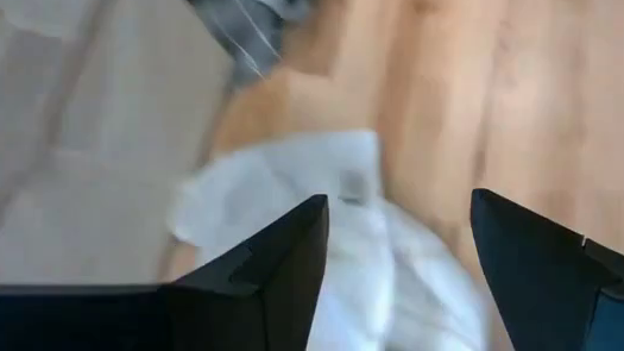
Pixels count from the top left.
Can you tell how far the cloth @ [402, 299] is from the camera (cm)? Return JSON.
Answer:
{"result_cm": 32.7}
